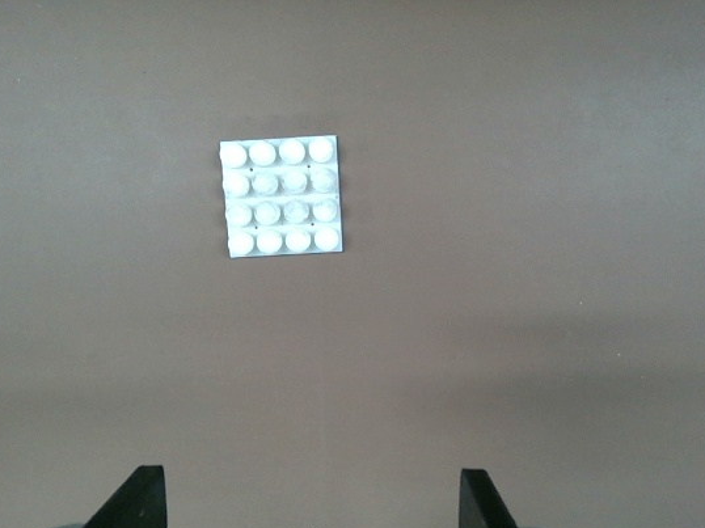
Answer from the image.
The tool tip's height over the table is 42.8 cm.
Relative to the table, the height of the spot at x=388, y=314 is 0.0 cm.
